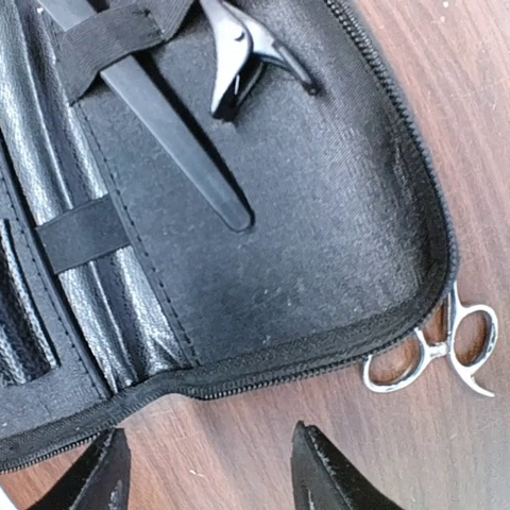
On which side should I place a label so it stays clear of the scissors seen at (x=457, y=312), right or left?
Left

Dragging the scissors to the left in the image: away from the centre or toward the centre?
Toward the centre

